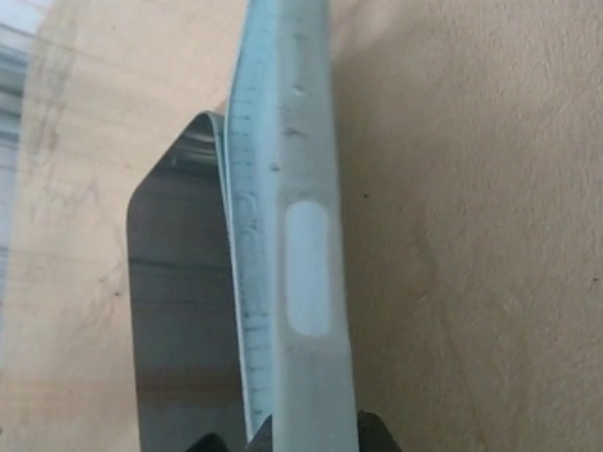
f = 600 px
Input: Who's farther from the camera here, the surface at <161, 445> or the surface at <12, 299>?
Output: the surface at <12, 299>
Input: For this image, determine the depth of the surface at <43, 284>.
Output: 349 millimeters
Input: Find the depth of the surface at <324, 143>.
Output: 94 millimeters
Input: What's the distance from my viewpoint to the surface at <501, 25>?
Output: 123 millimeters
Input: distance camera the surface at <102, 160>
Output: 305 millimeters
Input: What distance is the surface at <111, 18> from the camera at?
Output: 334 millimeters
